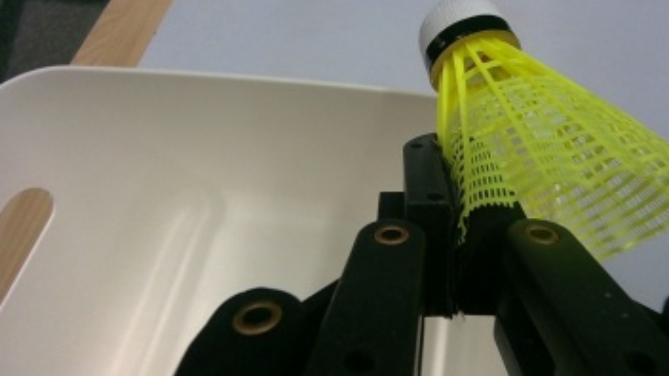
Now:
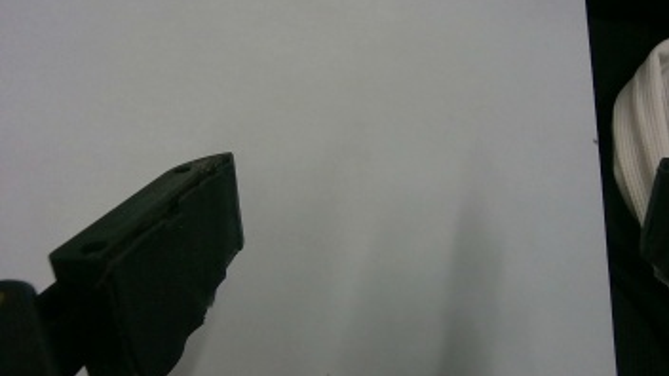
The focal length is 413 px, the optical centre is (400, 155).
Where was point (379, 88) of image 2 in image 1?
[567, 56]
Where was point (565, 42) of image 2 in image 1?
out of view
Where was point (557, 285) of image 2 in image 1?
out of view
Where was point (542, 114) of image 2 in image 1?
[666, 58]
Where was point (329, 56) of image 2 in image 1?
[533, 41]
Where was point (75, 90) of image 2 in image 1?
[413, 79]
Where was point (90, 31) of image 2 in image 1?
[401, 46]
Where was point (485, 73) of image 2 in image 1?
[626, 38]
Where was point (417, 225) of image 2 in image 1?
hidden
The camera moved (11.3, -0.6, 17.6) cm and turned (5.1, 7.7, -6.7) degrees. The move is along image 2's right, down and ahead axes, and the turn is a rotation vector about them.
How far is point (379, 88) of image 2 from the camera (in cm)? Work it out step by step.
Same point in image 1: (567, 56)
Lens distortion: small
Corrected for the turn = (567, 56) rotated by (-5.1, -7.7, 6.7) degrees = (511, 113)
Shift in x = 511 - 379 = 132 px
Pixels from centre = 511 - 400 = 111 px
Depth = (focal length * move right - pixels from centre * move ahead) / shift = (413 * 11.3 - 111 * 17.6) / 132 = (4666.9 - 1953.6) / 132 = 2713.3 / 132 = 20.6 cm
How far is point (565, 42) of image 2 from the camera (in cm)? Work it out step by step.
Same point in image 1: out of view, so can't triangulate
Estimated depth ≈ 23.3 cm
